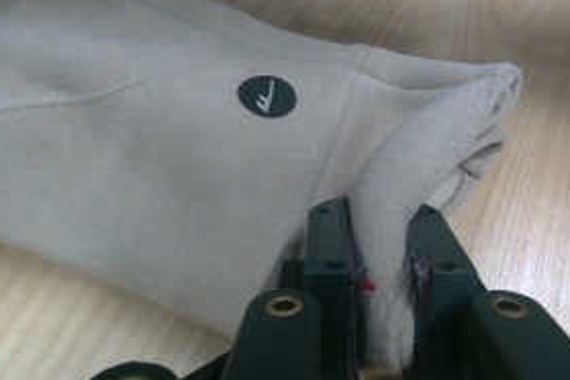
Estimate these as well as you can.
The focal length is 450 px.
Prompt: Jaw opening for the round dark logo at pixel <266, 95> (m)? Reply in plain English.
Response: Width-wise, the round dark logo at pixel <266, 95> comes in at 0.019 metres.

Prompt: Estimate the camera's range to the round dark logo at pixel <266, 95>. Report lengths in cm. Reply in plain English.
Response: The range from the camera to the round dark logo at pixel <266, 95> is 15.3 centimetres.

